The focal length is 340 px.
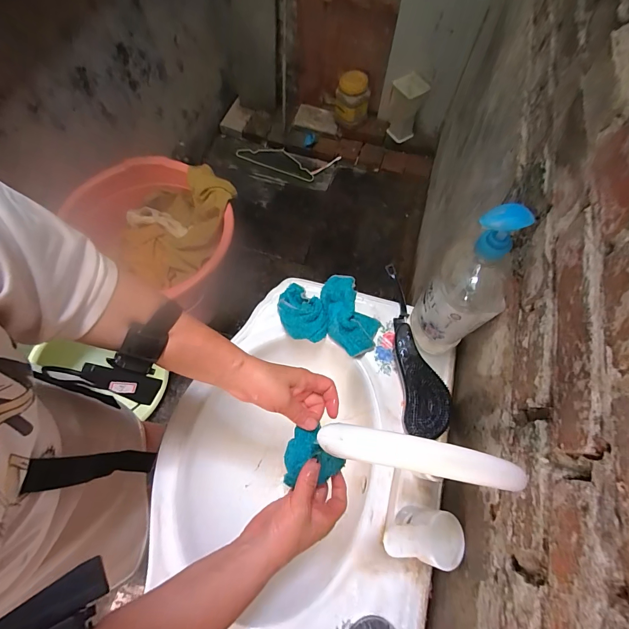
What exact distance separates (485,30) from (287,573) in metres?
1.66

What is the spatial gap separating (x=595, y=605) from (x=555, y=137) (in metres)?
0.50

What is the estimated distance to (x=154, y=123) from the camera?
1.33 metres

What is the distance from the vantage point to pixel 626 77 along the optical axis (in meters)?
0.33

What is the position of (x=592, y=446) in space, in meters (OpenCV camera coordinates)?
(0.208, 0.099, 0.255)

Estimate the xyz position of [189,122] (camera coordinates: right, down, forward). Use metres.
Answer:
(-0.565, -0.871, 1.544)

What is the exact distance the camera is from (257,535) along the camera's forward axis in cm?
34.0

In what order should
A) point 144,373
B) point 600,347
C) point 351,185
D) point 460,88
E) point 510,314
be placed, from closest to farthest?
point 600,347
point 144,373
point 510,314
point 460,88
point 351,185

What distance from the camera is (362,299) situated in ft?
2.00

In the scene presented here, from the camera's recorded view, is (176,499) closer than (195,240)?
Yes

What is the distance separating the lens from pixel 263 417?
2.055 feet

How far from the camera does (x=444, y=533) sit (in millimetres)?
386

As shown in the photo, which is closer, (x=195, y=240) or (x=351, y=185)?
(x=195, y=240)

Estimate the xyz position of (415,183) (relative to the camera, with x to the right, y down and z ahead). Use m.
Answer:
(0.501, -0.650, 1.694)

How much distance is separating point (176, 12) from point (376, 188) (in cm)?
107.5

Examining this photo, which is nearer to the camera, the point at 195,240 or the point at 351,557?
the point at 351,557

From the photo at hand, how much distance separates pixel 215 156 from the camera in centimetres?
173.3

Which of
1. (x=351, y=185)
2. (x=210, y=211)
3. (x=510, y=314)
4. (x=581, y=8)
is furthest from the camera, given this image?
(x=351, y=185)

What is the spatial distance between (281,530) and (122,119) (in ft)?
4.46

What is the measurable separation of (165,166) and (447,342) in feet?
3.24

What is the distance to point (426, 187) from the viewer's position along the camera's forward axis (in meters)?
1.64

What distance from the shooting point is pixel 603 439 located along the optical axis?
0.25 meters

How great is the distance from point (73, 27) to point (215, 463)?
1175 mm
